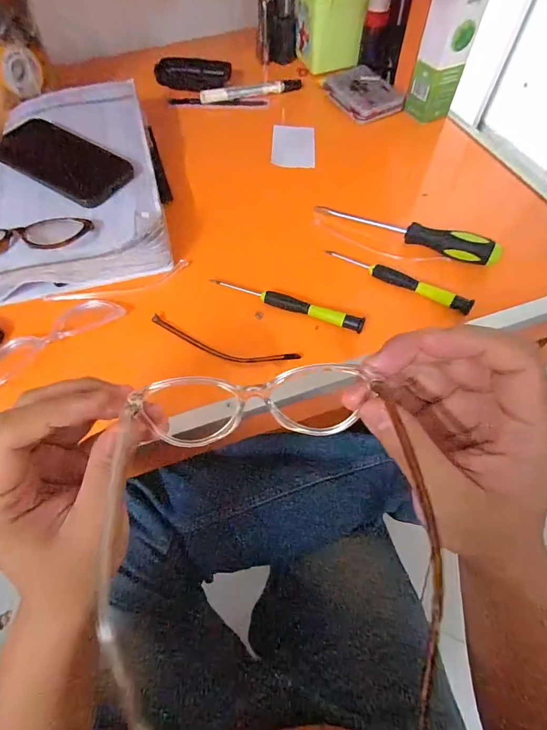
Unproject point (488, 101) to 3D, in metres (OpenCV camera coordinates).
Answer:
(0.897, -1.104, 1.679)

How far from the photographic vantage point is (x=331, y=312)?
1.131 ft

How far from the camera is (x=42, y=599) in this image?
0.659 feet

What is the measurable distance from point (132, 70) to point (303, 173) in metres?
0.351

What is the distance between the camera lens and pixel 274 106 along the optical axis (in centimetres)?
53.1

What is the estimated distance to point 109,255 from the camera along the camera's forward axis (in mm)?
360

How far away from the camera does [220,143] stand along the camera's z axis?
1.614 feet

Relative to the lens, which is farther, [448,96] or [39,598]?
[448,96]

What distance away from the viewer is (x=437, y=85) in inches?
18.46

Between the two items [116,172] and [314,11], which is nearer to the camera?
[116,172]

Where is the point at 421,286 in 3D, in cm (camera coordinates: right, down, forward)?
(13.3, -7.1, 36.0)

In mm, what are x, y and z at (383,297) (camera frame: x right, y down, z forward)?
(96, -59, 349)

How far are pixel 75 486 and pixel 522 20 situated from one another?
2.050 metres

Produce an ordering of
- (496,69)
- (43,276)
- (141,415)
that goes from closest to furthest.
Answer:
(141,415), (43,276), (496,69)

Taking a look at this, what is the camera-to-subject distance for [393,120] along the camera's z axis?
1.680ft

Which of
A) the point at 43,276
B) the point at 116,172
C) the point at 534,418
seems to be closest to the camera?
the point at 534,418

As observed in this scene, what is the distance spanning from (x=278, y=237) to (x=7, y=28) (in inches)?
16.19

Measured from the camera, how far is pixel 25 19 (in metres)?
0.450

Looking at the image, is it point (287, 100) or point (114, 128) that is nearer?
point (114, 128)

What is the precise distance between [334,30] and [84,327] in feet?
1.713

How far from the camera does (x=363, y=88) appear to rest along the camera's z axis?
20.57 inches

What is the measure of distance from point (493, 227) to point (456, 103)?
155.9 centimetres

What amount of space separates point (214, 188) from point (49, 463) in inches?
14.46
